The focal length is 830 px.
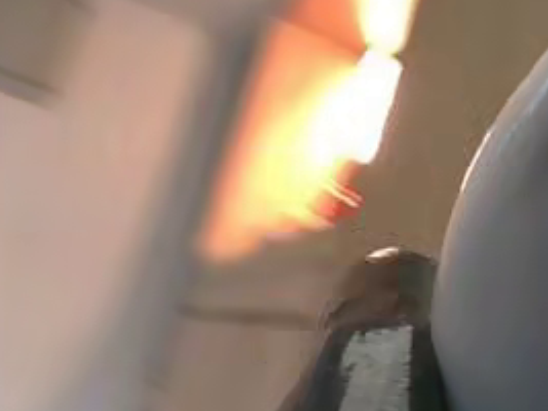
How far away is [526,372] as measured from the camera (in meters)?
0.065

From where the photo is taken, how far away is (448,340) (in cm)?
6.9

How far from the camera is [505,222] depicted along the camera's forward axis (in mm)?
65

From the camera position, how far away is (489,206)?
66 mm

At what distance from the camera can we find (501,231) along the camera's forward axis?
65 mm

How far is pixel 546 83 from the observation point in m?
0.062

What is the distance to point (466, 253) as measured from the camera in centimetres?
6.7

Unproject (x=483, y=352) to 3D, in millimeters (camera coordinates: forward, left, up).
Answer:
(67, -17, -12)

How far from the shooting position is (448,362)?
0.226 feet

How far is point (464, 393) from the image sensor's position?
0.222 feet
